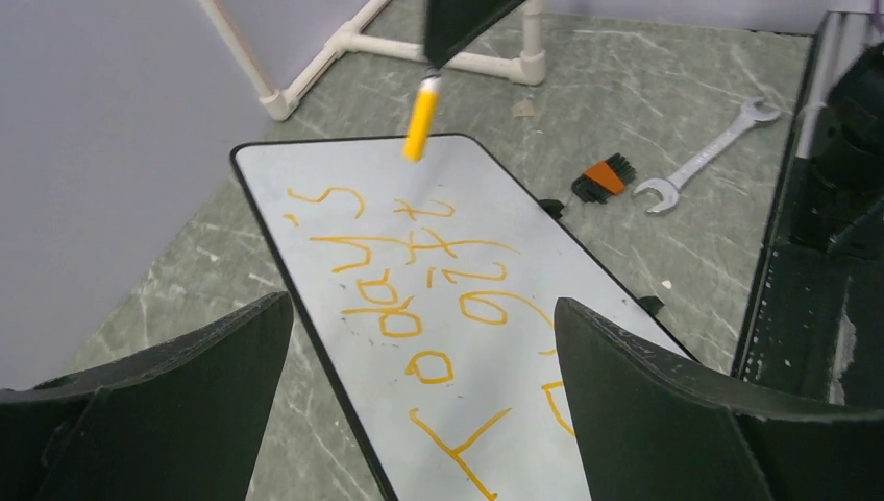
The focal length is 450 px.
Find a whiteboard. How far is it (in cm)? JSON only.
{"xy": [431, 265], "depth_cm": 38.7}
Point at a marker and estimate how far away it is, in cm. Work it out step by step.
Position in the image: (427, 93)
Edges: (411, 159), (434, 69)
Apparent size = sqrt((434 - 411)^2 + (159 - 69)^2) = 93 px
Real size: about 5.3 cm
Depth = focal length * real size / apparent size = 450 * 5.3 / 93 = 25.6 cm
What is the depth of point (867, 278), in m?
0.418
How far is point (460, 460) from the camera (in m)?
0.270
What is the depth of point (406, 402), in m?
0.288
